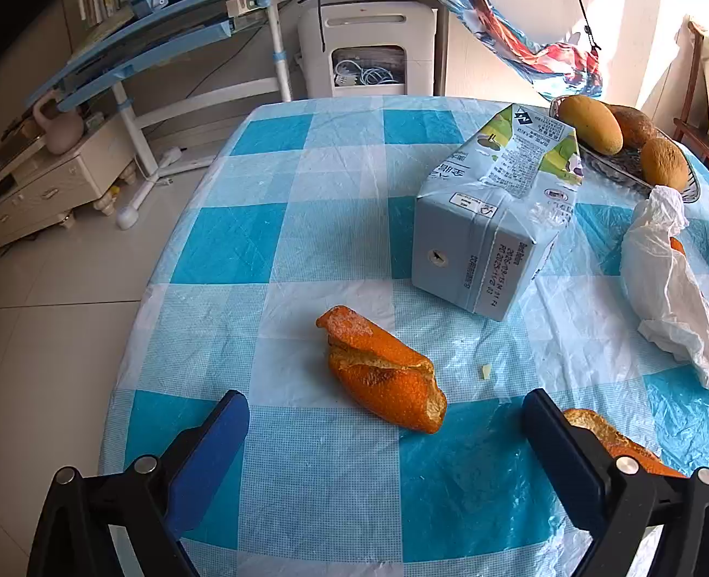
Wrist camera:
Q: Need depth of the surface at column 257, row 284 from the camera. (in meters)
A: Close to 0.151 meters.
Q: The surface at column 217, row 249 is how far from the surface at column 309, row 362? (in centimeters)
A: 8.5 centimeters or so.
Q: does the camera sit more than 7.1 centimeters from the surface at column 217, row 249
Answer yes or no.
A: yes
